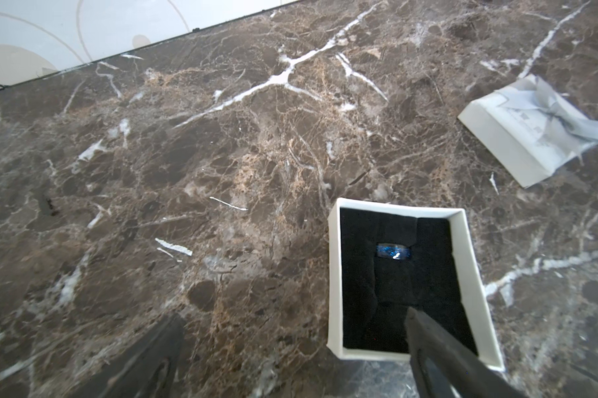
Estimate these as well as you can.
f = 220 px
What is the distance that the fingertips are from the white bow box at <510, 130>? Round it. 0.21 meters.
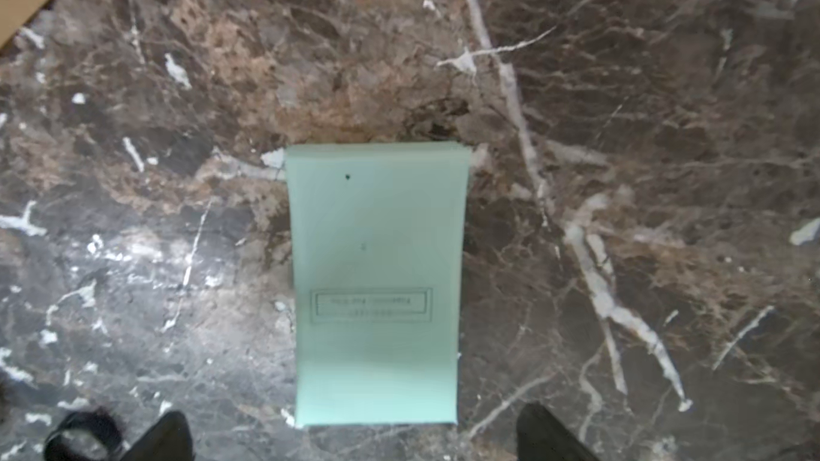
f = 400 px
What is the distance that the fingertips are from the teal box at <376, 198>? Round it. 0.05 meters.
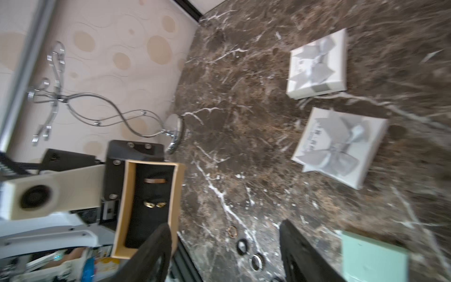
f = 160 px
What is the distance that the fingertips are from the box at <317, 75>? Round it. 0.22 meters.
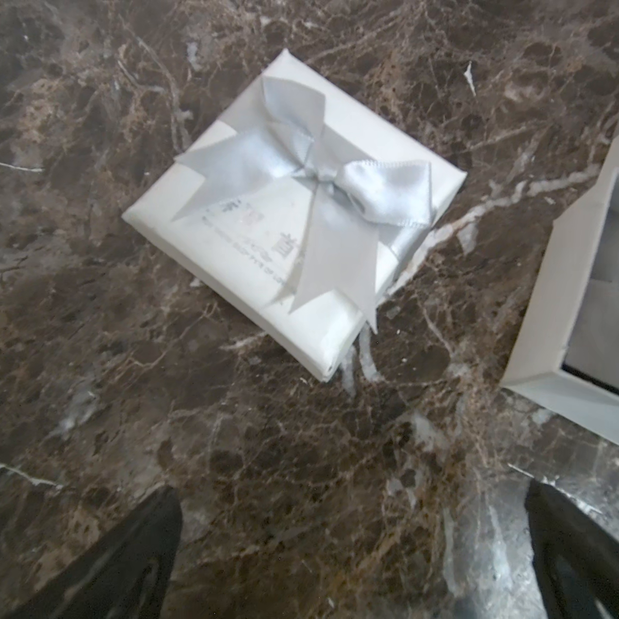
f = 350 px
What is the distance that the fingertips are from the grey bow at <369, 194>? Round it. 0.08 meters.
